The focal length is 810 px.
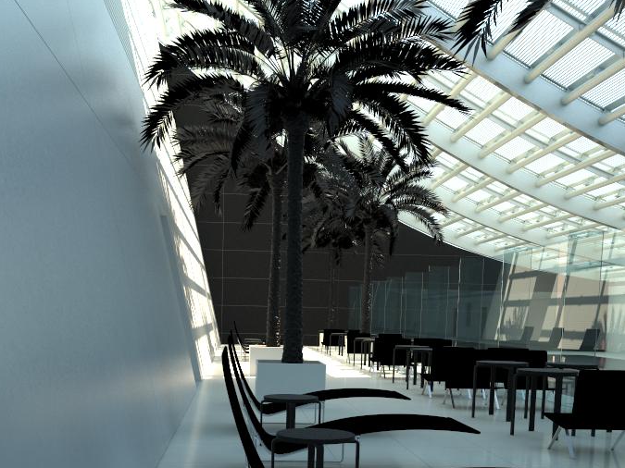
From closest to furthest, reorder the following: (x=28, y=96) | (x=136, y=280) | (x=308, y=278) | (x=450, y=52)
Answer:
(x=28, y=96)
(x=136, y=280)
(x=450, y=52)
(x=308, y=278)

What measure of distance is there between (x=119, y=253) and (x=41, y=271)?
3376 millimetres

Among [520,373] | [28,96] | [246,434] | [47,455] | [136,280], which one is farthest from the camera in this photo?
[520,373]

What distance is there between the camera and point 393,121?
44.9 feet

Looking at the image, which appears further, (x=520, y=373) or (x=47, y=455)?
(x=520, y=373)

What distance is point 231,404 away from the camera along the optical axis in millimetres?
3639

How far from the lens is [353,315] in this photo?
113 ft

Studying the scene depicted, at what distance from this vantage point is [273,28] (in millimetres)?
11781

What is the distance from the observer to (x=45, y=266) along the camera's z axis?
428 centimetres

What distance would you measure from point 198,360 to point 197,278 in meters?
8.86

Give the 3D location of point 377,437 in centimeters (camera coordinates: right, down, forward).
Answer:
(73, 224, 878)

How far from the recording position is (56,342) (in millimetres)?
4074

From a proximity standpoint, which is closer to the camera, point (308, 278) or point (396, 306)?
point (396, 306)

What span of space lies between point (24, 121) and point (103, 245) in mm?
2032

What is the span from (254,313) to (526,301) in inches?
900

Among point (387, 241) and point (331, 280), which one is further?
point (387, 241)

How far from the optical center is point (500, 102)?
20681 mm

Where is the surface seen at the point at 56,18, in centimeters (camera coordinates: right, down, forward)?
(-207, -170, 694)

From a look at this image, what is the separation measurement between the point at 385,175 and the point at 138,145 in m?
13.6

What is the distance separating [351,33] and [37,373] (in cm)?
868

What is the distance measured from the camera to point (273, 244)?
18119mm

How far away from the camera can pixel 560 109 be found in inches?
750

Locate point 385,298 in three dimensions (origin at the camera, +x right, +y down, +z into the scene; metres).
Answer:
(2.59, 2.26, 28.94)
